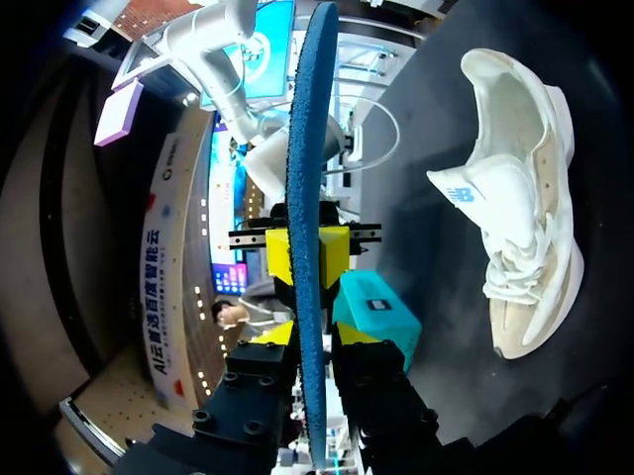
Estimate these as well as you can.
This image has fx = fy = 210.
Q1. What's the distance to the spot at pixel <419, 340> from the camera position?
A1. Somewhere near 37.6 centimetres.

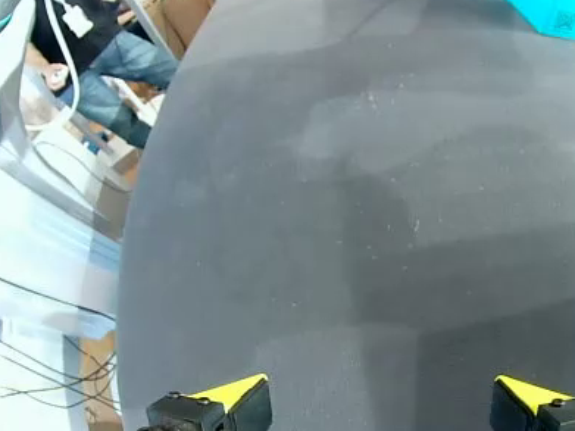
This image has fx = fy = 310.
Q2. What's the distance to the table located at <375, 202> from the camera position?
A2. Somewhere near 27.4 centimetres.

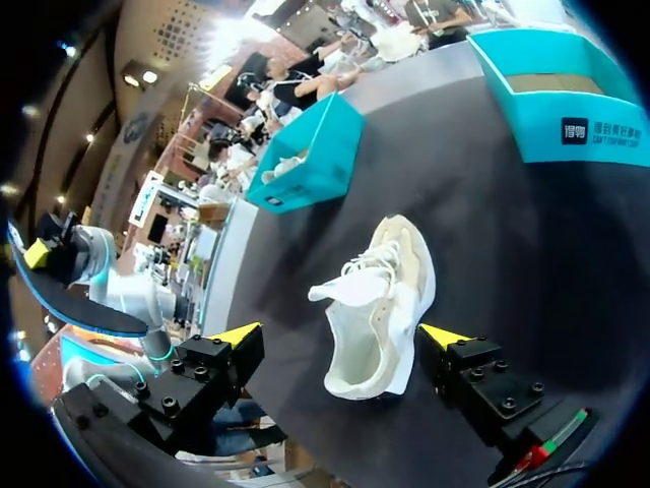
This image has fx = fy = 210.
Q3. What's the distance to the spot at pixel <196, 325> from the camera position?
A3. Somewhere near 115.2 centimetres.

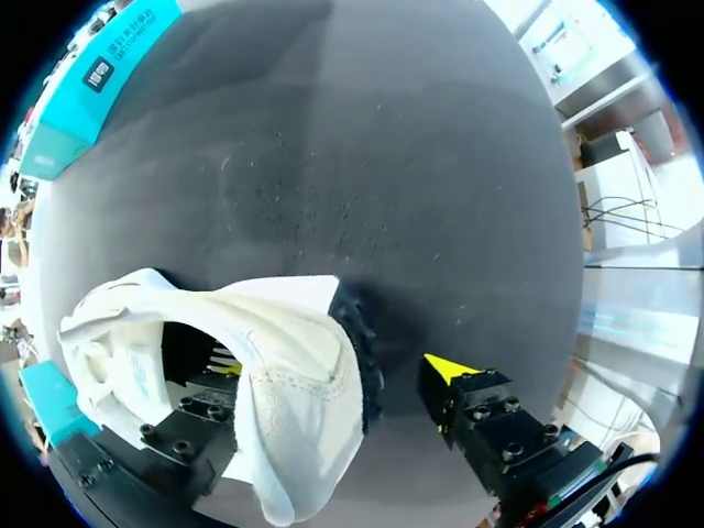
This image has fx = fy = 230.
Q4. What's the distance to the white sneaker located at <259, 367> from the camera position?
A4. Somewhere near 5.6 centimetres.

